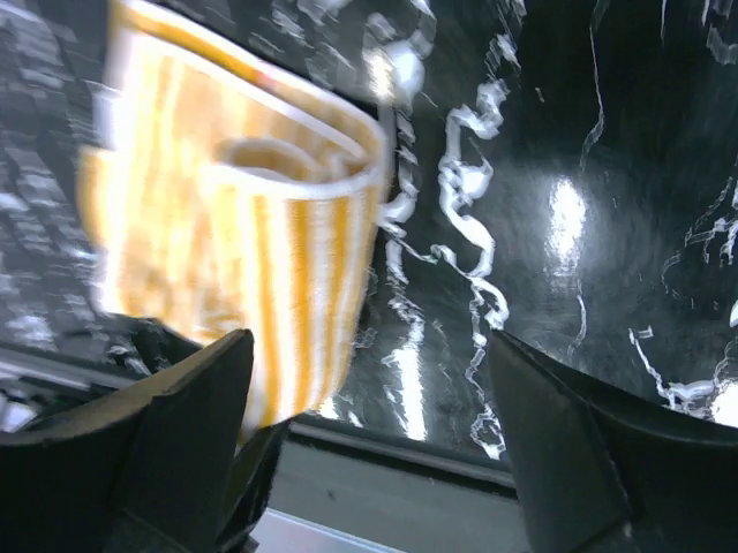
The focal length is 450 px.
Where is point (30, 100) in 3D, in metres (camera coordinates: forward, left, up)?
(0.306, 0.235, 0.124)

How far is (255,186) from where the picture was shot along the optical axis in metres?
0.188

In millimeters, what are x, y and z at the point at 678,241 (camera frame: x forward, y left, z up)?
(202, -138, 18)

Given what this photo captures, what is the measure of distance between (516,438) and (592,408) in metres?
0.042

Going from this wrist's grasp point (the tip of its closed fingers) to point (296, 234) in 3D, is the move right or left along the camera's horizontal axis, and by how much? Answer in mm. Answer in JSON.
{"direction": "left", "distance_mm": 32}

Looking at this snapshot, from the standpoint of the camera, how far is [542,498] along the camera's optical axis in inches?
4.05

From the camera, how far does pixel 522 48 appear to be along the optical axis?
18.6 centimetres

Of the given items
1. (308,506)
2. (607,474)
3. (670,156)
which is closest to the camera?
(607,474)

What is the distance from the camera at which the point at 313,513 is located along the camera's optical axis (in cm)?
44.8

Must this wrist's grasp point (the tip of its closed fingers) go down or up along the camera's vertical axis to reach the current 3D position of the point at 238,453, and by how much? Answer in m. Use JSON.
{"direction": "down", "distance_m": 0.078}

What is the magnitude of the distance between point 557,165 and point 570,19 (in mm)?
58

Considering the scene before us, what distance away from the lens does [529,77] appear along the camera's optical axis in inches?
7.51

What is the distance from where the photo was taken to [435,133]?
217 millimetres

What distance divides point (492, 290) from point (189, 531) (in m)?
0.191

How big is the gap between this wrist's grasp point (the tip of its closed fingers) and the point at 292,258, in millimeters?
74

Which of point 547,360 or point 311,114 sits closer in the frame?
point 547,360

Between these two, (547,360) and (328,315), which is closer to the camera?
(547,360)

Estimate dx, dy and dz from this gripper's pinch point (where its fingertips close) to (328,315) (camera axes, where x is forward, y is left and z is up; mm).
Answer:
(84, 22, 2)

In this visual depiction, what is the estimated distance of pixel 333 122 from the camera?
22.8 cm

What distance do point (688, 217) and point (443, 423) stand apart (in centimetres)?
19.9

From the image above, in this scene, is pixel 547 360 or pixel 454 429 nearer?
pixel 547 360

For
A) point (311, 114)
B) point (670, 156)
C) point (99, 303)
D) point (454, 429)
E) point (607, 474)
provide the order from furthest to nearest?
point (99, 303) → point (454, 429) → point (311, 114) → point (670, 156) → point (607, 474)

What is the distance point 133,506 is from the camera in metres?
0.076

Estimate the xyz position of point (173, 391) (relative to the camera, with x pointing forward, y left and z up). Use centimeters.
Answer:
(9.4, 4.2, -2.3)

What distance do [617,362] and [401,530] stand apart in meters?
0.263

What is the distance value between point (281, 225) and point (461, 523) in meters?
0.302

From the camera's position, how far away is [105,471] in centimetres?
6.8
